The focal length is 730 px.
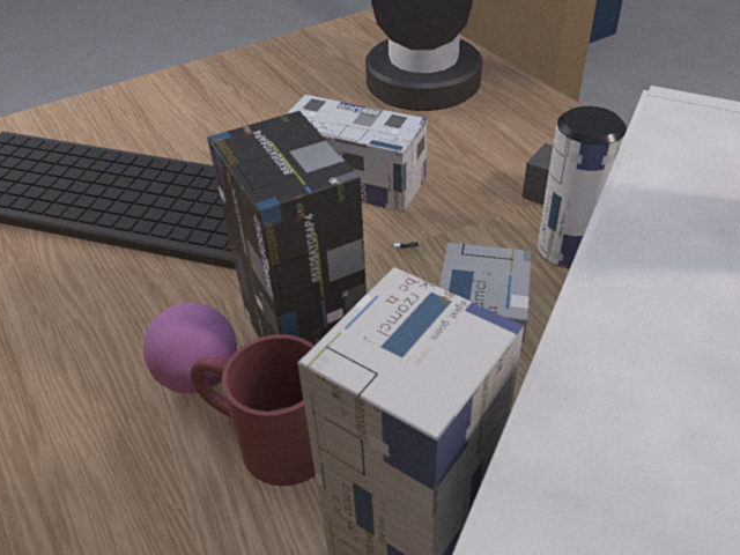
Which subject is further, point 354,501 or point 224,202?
point 224,202

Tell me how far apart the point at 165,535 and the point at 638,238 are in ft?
1.121

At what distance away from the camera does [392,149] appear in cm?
66.1

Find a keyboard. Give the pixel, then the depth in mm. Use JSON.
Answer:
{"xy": [90, 195], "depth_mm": 717}

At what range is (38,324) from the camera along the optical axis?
0.613 meters

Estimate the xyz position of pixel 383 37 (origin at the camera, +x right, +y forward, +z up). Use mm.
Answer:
(18, 987, 325)

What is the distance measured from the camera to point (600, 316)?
348 millimetres

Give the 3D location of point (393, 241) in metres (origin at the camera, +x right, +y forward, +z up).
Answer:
(0.022, 0.675, 0.034)

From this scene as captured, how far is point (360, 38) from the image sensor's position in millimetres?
986

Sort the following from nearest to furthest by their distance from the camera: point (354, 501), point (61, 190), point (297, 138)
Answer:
1. point (354, 501)
2. point (297, 138)
3. point (61, 190)

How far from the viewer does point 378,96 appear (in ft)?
2.807

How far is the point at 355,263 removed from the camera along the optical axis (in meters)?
0.497

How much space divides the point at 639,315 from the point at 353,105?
0.441 meters

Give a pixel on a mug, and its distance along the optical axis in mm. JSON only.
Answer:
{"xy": [264, 389], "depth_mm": 511}

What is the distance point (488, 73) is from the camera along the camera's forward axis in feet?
2.966

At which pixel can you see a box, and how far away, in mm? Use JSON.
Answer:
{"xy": [406, 415], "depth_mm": 290}

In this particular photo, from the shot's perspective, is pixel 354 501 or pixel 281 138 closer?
pixel 354 501

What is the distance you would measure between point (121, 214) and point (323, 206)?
31.6 cm

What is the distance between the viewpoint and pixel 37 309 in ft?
2.053

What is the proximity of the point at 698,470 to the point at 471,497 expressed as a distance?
119 millimetres
